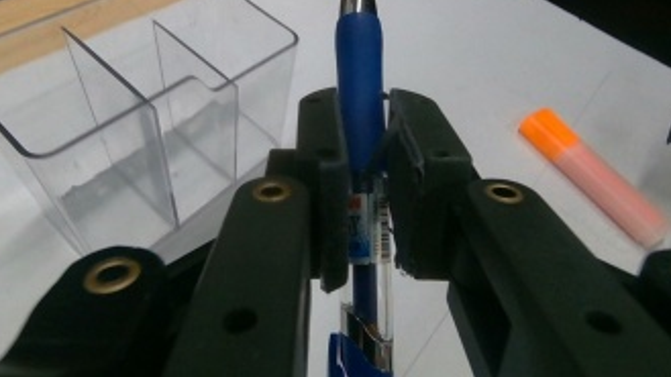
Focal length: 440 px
the orange highlighter at (543, 129) real width: 0.025 metres
shallower of the blue pen at (359, 347) and the orange highlighter at (543, 129): The blue pen
3D distance between the orange highlighter at (543, 129) and the blue pen at (359, 347): 0.278 metres
